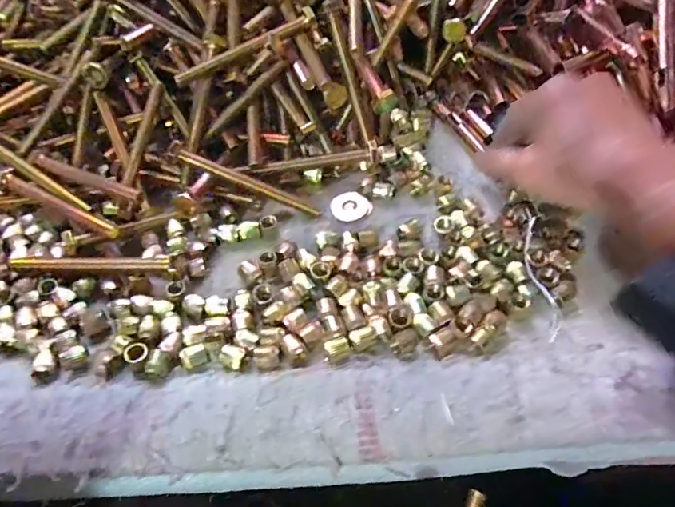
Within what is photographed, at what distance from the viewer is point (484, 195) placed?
33.7cm

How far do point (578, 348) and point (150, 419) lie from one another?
225mm

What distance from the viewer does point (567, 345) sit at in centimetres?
26.6

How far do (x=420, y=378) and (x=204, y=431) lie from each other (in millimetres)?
112

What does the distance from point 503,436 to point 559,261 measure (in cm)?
11.3

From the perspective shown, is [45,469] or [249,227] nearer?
[45,469]

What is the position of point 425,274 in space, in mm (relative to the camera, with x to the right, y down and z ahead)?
(51, 13, 290)

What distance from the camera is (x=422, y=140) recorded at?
0.364 meters

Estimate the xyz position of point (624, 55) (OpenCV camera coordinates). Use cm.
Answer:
(18.1, -12.6, 32.1)

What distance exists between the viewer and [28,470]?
222 millimetres

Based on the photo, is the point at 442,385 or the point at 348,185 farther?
the point at 348,185

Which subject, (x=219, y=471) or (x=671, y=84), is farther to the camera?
(x=671, y=84)

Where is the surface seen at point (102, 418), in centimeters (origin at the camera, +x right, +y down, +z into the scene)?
(-11.9, 8.4, 23.6)

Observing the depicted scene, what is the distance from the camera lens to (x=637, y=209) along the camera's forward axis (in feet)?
0.809

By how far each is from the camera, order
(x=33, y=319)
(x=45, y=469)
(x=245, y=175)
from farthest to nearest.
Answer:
(x=245, y=175)
(x=33, y=319)
(x=45, y=469)

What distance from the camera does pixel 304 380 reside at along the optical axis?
252 millimetres

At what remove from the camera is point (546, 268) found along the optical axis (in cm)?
28.9

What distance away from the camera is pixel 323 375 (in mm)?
253

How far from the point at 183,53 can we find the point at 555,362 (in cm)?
32.7

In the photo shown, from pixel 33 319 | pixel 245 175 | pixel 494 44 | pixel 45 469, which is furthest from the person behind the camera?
pixel 494 44

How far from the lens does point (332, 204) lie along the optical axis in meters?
0.331

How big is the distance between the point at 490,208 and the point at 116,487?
274mm

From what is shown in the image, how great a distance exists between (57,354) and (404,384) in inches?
7.33
